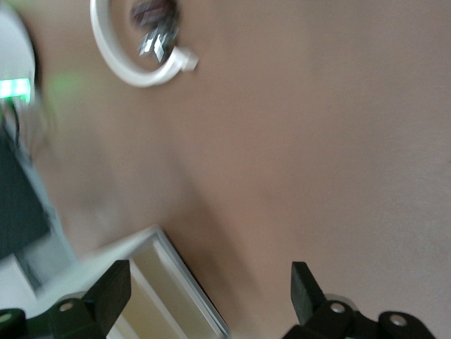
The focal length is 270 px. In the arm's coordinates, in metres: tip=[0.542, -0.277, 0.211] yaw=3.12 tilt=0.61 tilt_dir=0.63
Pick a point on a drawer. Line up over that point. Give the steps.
Drawer: pixel (154, 289)
Spot straight below the gripper: (302, 156)
Error right in the picture: about -0.226 m
Error up in the picture: about -0.275 m
Picture right, in the arm's axes = (cos(yaw), sin(yaw)) = (cos(3.12), sin(3.12)) = (-1.000, 0.022)
Picture up, in the arm's axes = (-sin(yaw), cos(yaw)) = (-0.022, -1.000)
Move = error right * picture right + error up * picture up = -0.226 * (-1.000, 0.022) + (-0.275) * (-0.022, -1.000) = (0.232, 0.270) m
New position = tip + move = (0.542, -0.277) + (0.232, 0.270) = (0.774, -0.007) m
Distance to move = sqrt(0.232^2 + 0.270^2) = 0.356 m
Lined up before moving (within 0.02 m)? 0.356 >= 0.02, so no
